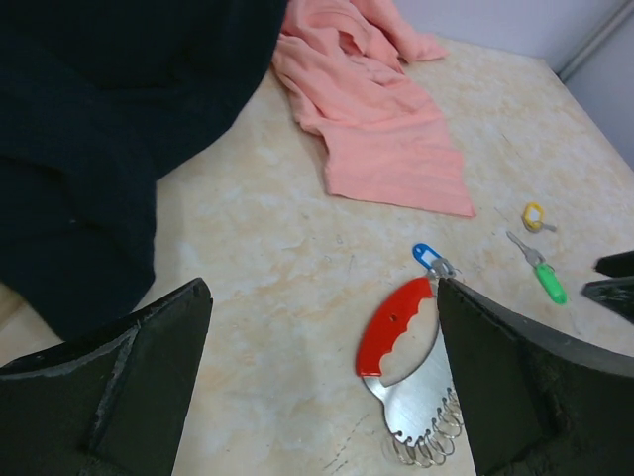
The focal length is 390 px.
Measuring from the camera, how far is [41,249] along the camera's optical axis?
0.211 meters

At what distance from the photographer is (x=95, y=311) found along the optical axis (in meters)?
0.232

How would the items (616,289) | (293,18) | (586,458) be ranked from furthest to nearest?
(293,18)
(616,289)
(586,458)

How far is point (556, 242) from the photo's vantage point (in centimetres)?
47.1

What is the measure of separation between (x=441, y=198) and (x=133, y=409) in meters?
0.397

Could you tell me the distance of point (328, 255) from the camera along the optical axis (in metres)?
0.345

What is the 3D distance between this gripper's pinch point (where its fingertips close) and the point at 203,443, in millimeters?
159

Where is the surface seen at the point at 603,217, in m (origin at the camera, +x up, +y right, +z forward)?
(0.030, 0.398, 0.540)

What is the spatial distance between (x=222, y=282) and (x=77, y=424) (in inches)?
9.02

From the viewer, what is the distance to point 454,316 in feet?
0.432

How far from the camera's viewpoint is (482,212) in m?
0.452

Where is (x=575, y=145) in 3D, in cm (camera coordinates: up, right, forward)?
(15.3, 41.5, 62.8)

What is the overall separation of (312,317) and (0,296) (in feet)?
0.650

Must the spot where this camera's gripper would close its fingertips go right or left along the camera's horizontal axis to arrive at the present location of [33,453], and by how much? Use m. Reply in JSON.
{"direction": "left", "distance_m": 0.049}

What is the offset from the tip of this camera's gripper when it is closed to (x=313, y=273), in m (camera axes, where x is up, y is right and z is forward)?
(-0.010, -0.008, 0.181)

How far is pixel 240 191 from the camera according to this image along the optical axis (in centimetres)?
34.8

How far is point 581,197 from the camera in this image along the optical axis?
21.53 inches

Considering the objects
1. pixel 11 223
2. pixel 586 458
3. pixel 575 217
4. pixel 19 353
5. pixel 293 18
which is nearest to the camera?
pixel 586 458

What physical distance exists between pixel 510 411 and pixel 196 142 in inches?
10.84

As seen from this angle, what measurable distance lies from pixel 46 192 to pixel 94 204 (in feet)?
0.077

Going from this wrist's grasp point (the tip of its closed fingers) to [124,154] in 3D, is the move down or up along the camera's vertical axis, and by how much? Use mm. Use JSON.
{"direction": "up", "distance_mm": 71}

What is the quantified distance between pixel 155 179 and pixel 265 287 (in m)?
0.114

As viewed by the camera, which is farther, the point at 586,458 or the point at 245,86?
the point at 245,86

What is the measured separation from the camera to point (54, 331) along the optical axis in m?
0.223

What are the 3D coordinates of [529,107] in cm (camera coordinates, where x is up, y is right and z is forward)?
(21.9, 34.8, 64.3)

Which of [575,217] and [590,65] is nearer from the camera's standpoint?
[575,217]

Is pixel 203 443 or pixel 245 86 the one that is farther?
pixel 245 86
